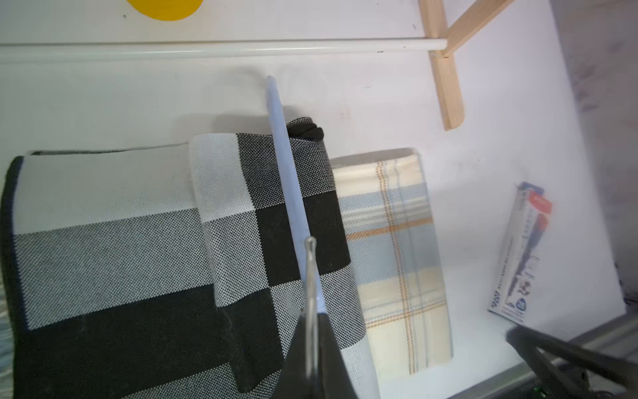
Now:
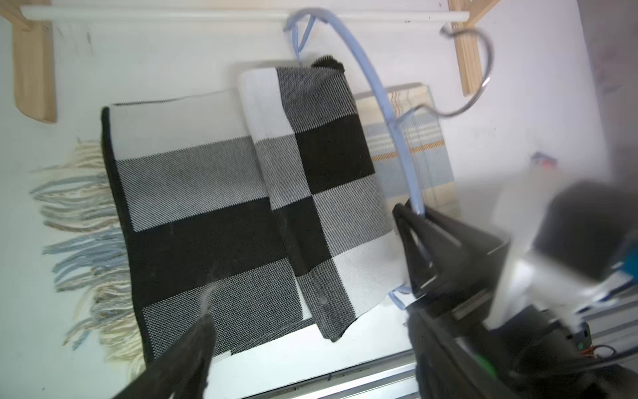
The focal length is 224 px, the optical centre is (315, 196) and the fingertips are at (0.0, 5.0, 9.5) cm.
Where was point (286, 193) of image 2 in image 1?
[236, 286]
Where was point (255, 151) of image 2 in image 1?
[203, 231]
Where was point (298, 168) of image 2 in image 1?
[256, 254]
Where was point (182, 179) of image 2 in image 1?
[107, 259]
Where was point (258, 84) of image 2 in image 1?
[214, 151]
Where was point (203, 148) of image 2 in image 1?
[139, 221]
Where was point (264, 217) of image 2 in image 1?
[208, 310]
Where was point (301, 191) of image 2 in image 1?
[256, 282]
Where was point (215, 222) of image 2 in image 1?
[143, 315]
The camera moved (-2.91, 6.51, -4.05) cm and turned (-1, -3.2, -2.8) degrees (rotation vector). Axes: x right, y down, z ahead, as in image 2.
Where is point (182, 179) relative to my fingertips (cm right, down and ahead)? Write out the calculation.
In image 1: (107, 259)
Lens distortion: small
Without the rotation = (107, 259) rotated by (1, 3.2, 2.8) degrees = (127, 243)
Shift in y = 243 - 179 = 64 px
Pixels from centre = 243 - 196 = 47 px
Depth = (focal length · move down - pixels from centre · move ahead) / shift = (224 · 6.51 - 47 · (-4.05)) / 64 = (1458.24 - (-190.35)) / 64 = 1648.59 / 64 = 25.8 cm
Right of the camera = (x - centre x) · depth / focal length = (182 - 315) · 25.8 / 224 = -15.3 cm
Down from the camera = (y - centre y) · depth / focal length = (179 - 196) · 25.8 / 224 = -2.0 cm
From the fingertips = (right, down, depth) - fingertips = (-15.3, -2.0, 25.8) - (0.0, 5.0, 9.5) = (-15.3, -7.0, 16.3) cm
Between the fingers? no
